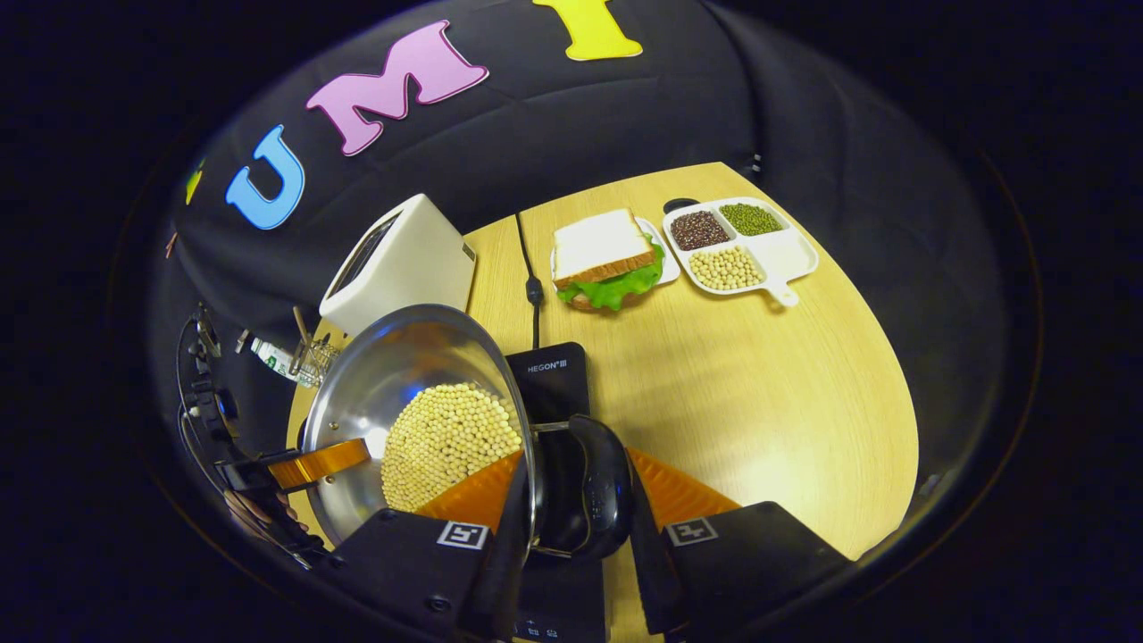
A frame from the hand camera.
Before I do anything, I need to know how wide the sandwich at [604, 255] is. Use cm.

about 11.0 cm

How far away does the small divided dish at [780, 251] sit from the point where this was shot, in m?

about 0.233 m

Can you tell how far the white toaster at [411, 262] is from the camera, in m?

about 0.289 m

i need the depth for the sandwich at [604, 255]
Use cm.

about 26.9 cm

